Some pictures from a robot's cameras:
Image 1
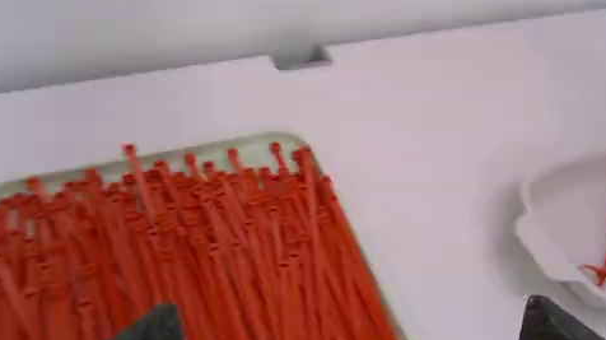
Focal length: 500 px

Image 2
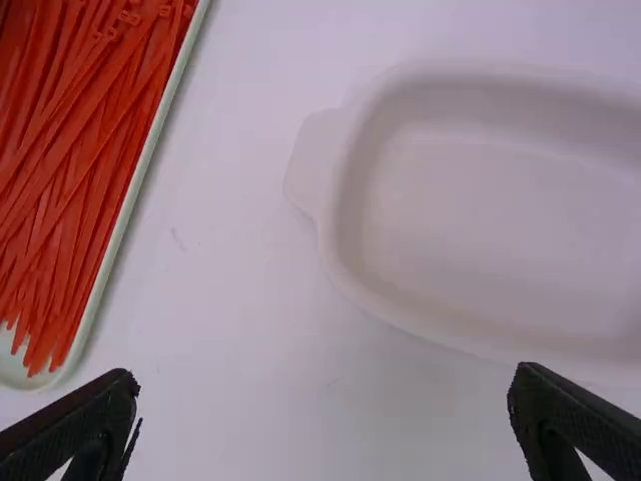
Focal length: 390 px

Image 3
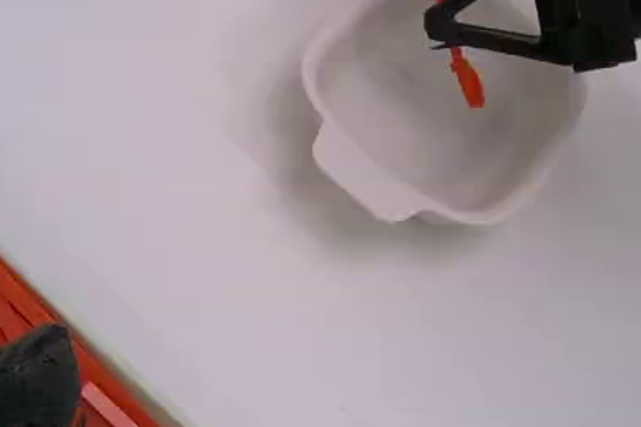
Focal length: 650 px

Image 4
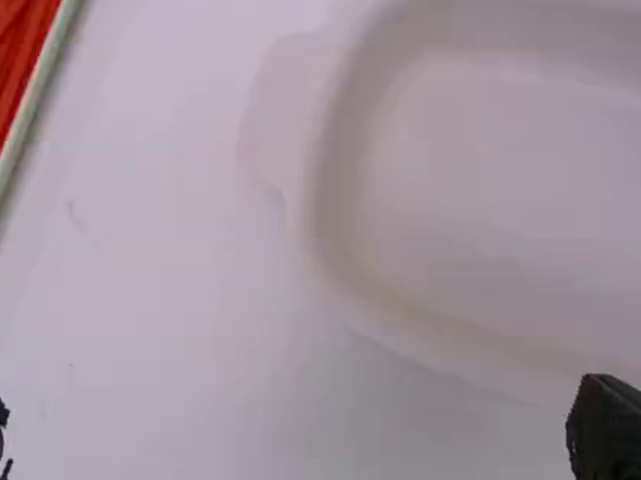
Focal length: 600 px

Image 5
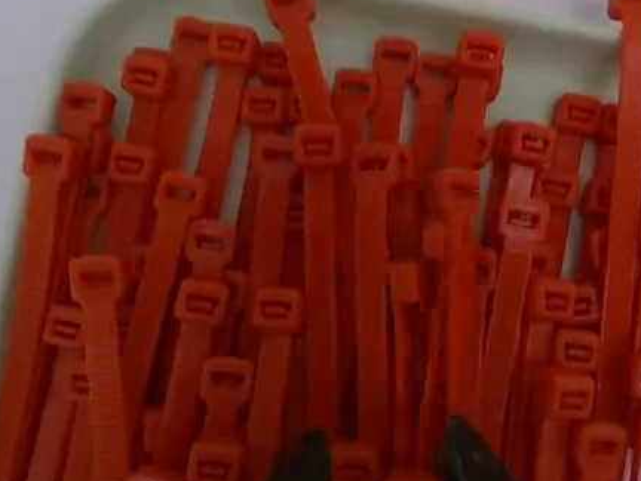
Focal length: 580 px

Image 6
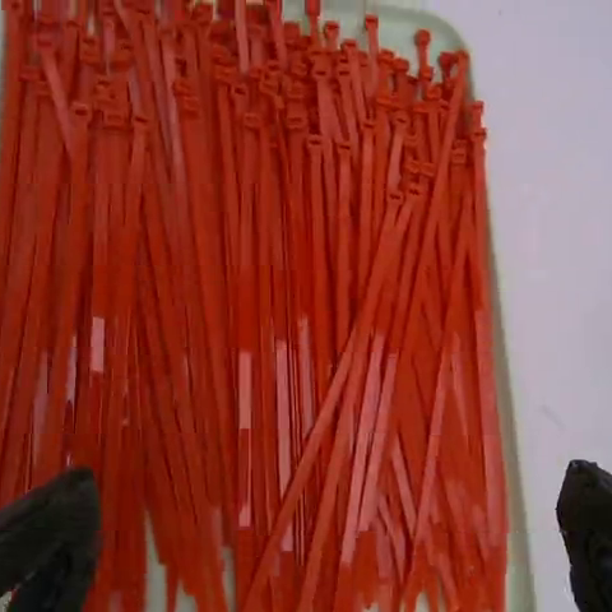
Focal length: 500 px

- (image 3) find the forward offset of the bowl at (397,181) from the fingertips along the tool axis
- 197mm.
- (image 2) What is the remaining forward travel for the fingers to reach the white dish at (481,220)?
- 143mm.
